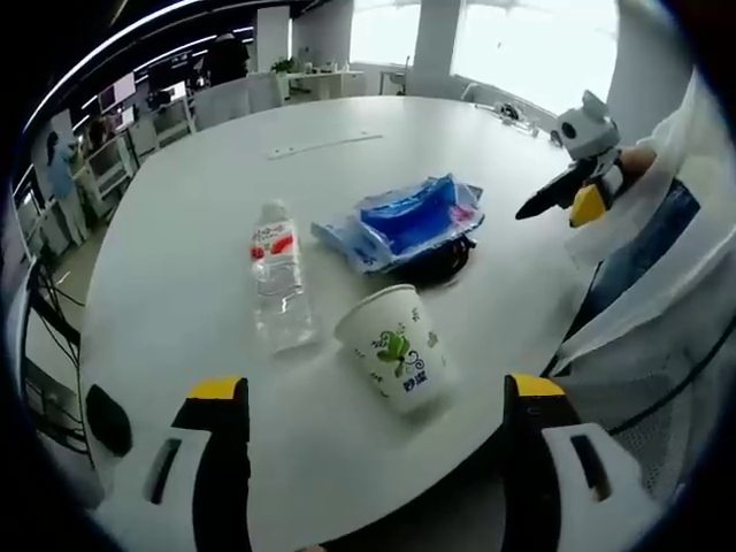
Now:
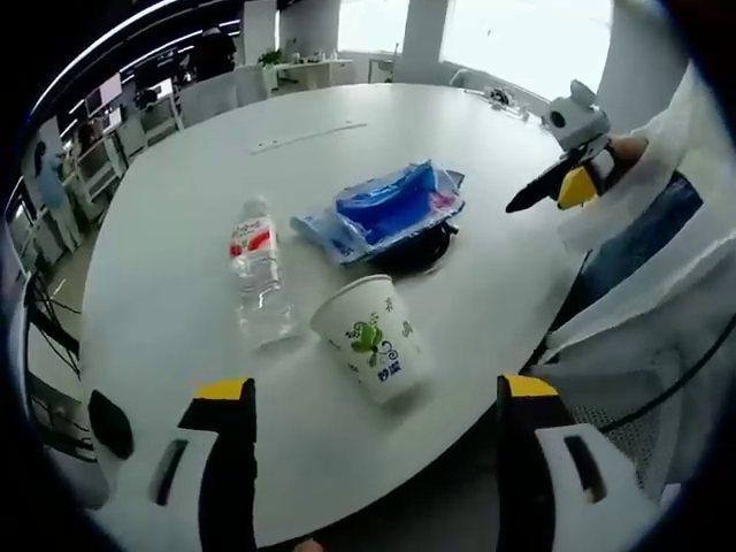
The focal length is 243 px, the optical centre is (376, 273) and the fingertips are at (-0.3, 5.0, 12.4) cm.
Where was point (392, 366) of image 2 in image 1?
[418, 376]
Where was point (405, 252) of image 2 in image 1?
[427, 263]
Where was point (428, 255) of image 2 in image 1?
[448, 269]
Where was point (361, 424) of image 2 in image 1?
[379, 434]
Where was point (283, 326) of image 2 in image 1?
[304, 331]
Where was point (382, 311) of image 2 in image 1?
[409, 321]
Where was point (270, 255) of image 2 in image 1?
[293, 260]
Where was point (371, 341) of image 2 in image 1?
[398, 351]
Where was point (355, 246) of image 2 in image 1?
[379, 256]
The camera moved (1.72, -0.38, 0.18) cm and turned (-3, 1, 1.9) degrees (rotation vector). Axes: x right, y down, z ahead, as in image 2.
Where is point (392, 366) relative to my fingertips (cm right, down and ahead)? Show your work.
Same point in image 1: (418, 376)
Lens distortion: too large to triangulate
Depth by eye ~ 15.6 cm
Right of the camera ~ 1.1 cm
Down from the camera ~ 6.3 cm
Offset = (right, down, depth) - fingertips = (1.1, 6.3, 15.6) - (-0.3, 5.0, 12.4) = (1.4, 1.3, 3.2) cm
Between the fingers? no
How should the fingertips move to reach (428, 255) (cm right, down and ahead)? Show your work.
Same point in image 1: (448, 269)
Lens distortion: too large to triangulate
Depth by eye ~ 25.7 cm
Right of the camera = (x - centre x) * depth / focal length = (428 - 376) * 25.7 / 243 = 5.5 cm
Down from the camera = (y - centre y) * depth / focal length = (255 - 273) * 25.7 / 243 = -1.9 cm
Offset = (right, down, depth) - fingertips = (5.5, -1.9, 25.7) - (-0.3, 5.0, 12.4) = (5.8, -6.9, 13.3) cm
Between the fingers? no
